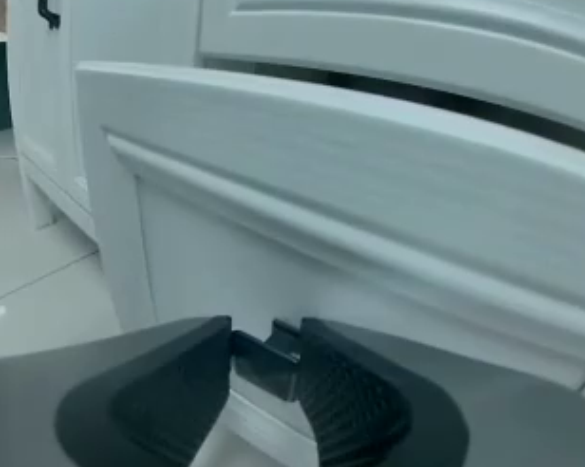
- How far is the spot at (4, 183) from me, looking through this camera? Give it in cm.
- 63.6 centimeters
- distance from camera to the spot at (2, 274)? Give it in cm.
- 41.6 centimeters
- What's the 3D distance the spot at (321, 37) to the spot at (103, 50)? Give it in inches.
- 9.4 inches
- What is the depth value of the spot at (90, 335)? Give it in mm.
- 385 millimeters
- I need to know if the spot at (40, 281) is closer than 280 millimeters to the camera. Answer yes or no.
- no
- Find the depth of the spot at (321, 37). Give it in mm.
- 126 millimeters
